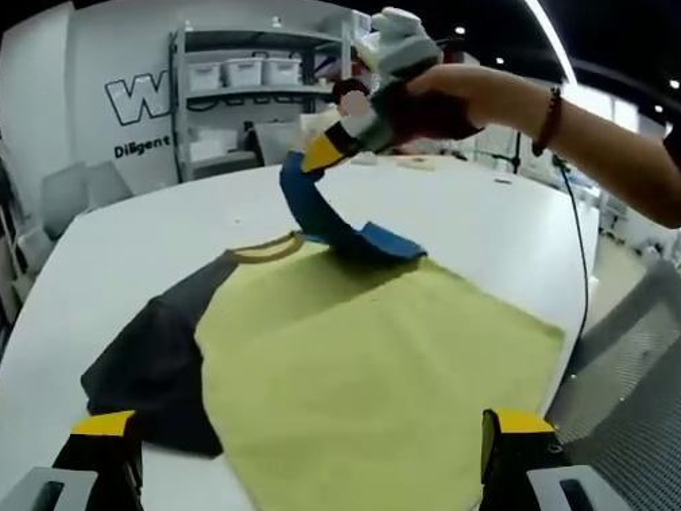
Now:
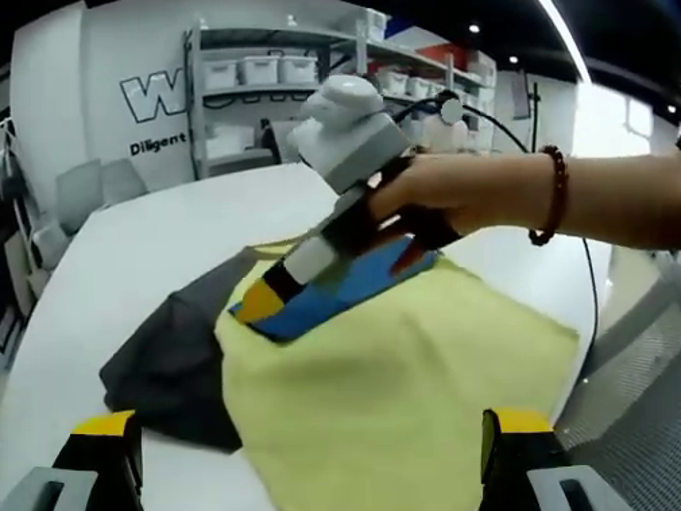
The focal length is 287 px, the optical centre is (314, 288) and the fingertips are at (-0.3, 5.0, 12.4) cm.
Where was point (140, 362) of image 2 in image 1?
[122, 367]
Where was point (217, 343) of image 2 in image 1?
[197, 347]
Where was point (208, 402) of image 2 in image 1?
[188, 408]
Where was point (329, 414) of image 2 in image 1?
[313, 418]
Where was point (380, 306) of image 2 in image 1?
[366, 308]
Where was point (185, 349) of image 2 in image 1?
[165, 355]
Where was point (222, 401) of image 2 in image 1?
[202, 406]
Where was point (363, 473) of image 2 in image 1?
[348, 477]
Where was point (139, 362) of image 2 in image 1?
[121, 367]
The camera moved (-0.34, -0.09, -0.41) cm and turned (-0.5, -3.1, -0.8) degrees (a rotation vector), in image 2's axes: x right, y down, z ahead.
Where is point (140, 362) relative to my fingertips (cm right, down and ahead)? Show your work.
In image 1: (122, 367)
Lens distortion: too large to triangulate
Estimated depth ≈ 23.0 cm
Right of the camera ≈ -16.4 cm
Down from the camera ≈ 7.0 cm
From the fingertips = (right, down, depth) - fingertips = (-16.4, 7.0, 23.0) - (-0.3, 5.0, 12.4) = (-16.1, 2.0, 10.6) cm
Would closing now pinch that exact spot? no
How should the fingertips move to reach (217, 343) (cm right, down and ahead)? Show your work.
In image 1: (197, 347)
Lens distortion: small
Without the rotation = (197, 347) rotated by (0.5, 3.1, 0.8) degrees = (214, 342)
Parallax in x = 214 - 217 = -3 px, too small to triangulate
Estimated depth ≈ 27.1 cm
Right of the camera ≈ -9.6 cm
Down from the camera ≈ 5.4 cm
From the fingertips = (right, down, depth) - fingertips = (-9.6, 5.4, 27.1) - (-0.3, 5.0, 12.4) = (-9.3, 0.4, 14.7) cm
Would closing now pinch that exact spot? no
